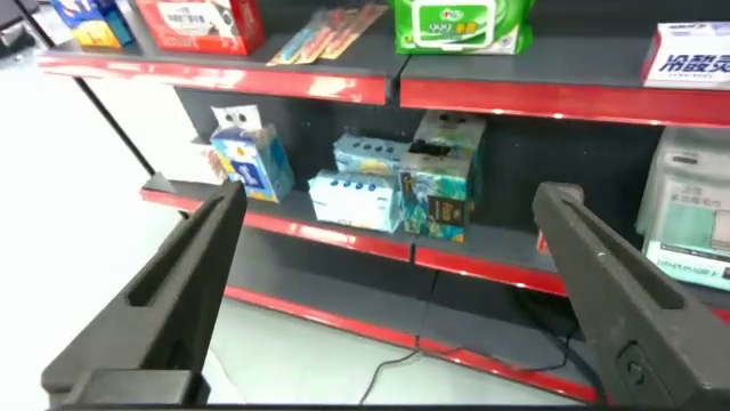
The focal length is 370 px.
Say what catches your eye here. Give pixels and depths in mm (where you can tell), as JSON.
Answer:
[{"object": "teal box", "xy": [439, 177], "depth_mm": 715}, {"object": "thin cable", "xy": [388, 360]}]

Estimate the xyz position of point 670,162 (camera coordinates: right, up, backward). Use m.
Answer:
(0.598, 0.102, -0.714)

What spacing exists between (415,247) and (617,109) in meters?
0.491

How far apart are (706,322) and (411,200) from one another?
0.721 metres

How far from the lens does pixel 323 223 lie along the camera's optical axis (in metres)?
0.969

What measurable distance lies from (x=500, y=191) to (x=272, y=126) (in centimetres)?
59.8

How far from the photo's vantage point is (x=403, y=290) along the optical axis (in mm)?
1263

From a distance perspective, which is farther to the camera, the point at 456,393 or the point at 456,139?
the point at 456,393

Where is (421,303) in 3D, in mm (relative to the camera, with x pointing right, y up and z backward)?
(194, -287, -1216)

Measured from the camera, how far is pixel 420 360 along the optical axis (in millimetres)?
1189

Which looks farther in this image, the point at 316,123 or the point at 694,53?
the point at 316,123

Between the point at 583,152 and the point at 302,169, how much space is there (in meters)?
0.746

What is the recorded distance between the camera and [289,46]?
2.231 feet

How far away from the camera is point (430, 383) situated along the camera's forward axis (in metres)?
1.137

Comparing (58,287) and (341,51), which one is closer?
(341,51)

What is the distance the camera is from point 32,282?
1.915 m

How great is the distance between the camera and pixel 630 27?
538mm

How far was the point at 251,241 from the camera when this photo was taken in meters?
1.599
